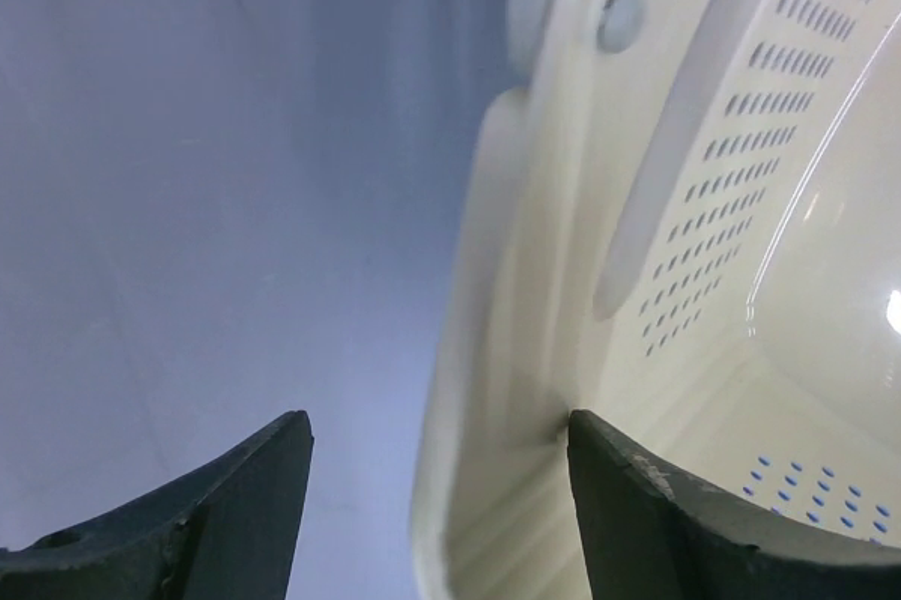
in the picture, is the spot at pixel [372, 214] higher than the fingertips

yes

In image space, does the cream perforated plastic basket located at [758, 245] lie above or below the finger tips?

above

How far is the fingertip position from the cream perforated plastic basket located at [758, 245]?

16.3 centimeters

